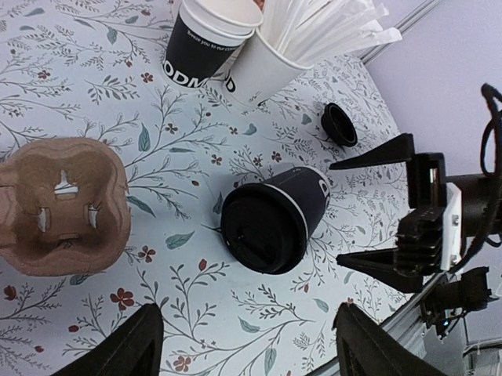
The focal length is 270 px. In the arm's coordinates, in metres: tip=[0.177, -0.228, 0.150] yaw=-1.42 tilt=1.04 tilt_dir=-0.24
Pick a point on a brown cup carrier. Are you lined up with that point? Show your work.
Brown cup carrier: pixel (65, 215)
Spot straight below the gripper: (157, 311)
Error right in the image ≈ -0.091 m
Error up in the image ≈ 0.066 m
Image right, in the arm's axes = (cos(yaw), sin(yaw)) = (cos(-1.42), sin(-1.42)) = (0.150, -0.989)
Image up, in the arm's axes = (-sin(yaw), cos(yaw)) = (0.989, 0.150)
Move = error right * image right + error up * image up = -0.091 * (0.150, -0.989) + 0.066 * (0.989, 0.150) = (0.052, 0.100) m
New position = tip + move = (0.177, -0.228) + (0.052, 0.100) = (0.229, -0.128) m
Length of the move = sqrt(0.052^2 + 0.100^2) = 0.113 m
Lined up (within 0.02 m)? 0.113 >= 0.02, so no
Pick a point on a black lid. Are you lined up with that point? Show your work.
Black lid: pixel (337, 124)
Spot straight below the gripper: (157, 311)
Error right in the image ≈ 0.283 m
Error up in the image ≈ 0.321 m
Image right, in the arm's axes = (cos(yaw), sin(yaw)) = (cos(-1.42), sin(-1.42)) = (0.150, -0.989)
Image up, in the arm's axes = (-sin(yaw), cos(yaw)) = (0.989, 0.150)
Move = error right * image right + error up * image up = 0.283 * (0.150, -0.989) + 0.321 * (0.989, 0.150) = (0.360, -0.232) m
New position = tip + move = (0.177, -0.228) + (0.360, -0.232) = (0.537, -0.460) m
Length of the move = sqrt(0.360^2 + (-0.232)^2) = 0.428 m
Lined up (within 0.02 m)? 0.428 >= 0.02, so no
